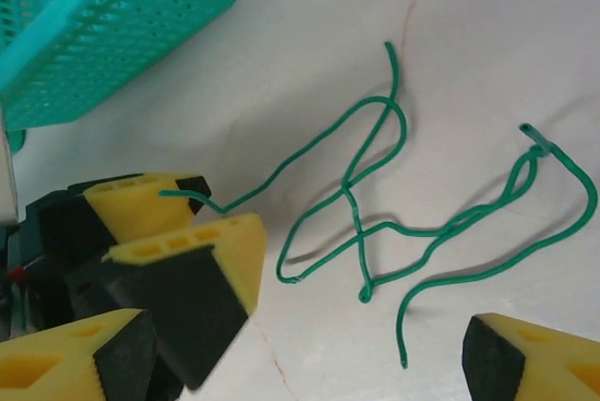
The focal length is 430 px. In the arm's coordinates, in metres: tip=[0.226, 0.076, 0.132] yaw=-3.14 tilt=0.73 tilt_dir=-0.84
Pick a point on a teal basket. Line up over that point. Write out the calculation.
Teal basket: at (71, 3)
Going straight down, the gripper lands at: (442, 263)
Offset right in the image ≈ -0.126 m
Offset up in the image ≈ 0.110 m
Image right, in the arm's axes = (cos(yaw), sin(yaw)) = (cos(-3.14), sin(-3.14)) = (-1.000, -0.002)
Image up, in the arm's axes = (-sin(yaw), cos(yaw)) = (0.002, -1.000)
Move = offset right * image right + offset up * image up = -0.126 * (-1.000, -0.002) + 0.110 * (0.002, -1.000) = (0.126, -0.110) m
Target = tip + move = (0.226, 0.076) + (0.126, -0.110) = (0.352, -0.034) m
Distance to move = sqrt(0.126^2 + (-0.110)^2) = 0.167 m
Lined up already (within 0.02 m)? 0.167 >= 0.02, so no
